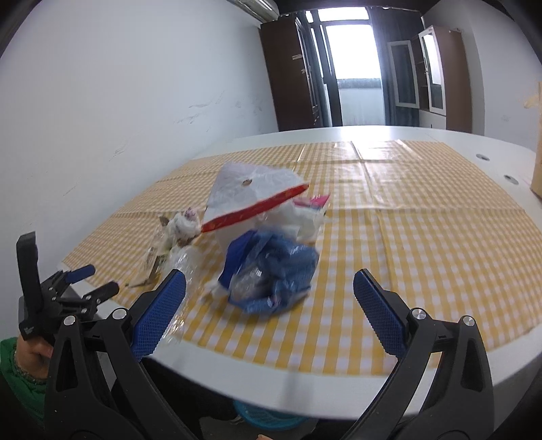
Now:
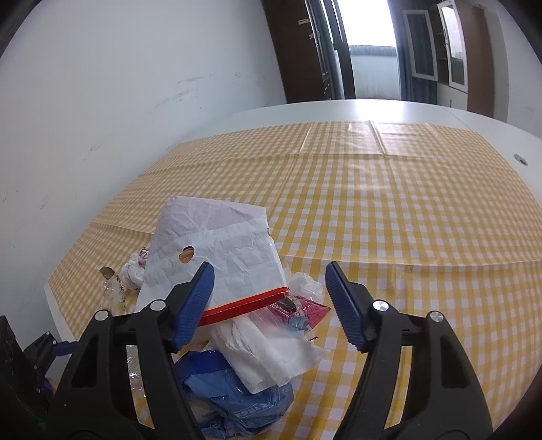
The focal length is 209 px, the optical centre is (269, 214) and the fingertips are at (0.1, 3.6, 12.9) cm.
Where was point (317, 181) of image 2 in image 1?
[312, 176]
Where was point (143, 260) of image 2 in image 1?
[191, 214]
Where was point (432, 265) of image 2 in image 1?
[395, 209]
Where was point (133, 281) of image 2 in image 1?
[181, 229]
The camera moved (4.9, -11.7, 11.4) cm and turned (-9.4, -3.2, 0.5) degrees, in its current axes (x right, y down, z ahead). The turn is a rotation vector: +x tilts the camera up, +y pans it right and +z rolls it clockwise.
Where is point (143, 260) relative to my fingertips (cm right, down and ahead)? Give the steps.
Match in image 1: (191, 214)
Lens distortion: too large to triangulate
Estimated depth ~ 23.4 cm
Right of the camera ~ -16.5 cm
Down from the camera ~ 6.1 cm
Offset = (right, down, depth) - fingertips = (-16.5, 6.1, 23.4) - (0.1, 3.6, 12.9) = (-16.6, 2.5, 10.5) cm
Is that point where the fingertips would close? no
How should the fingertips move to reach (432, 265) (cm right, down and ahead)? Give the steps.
Match in image 1: (395, 209)
Lens distortion: too large to triangulate
Estimated depth ~ 17.8 cm
Right of the camera ~ 18.6 cm
Down from the camera ~ 5.8 cm
Offset = (right, down, depth) - fingertips = (18.6, 5.8, 17.8) - (0.1, 3.6, 12.9) = (18.5, 2.2, 4.9) cm
Is that point where the fingertips would close? no
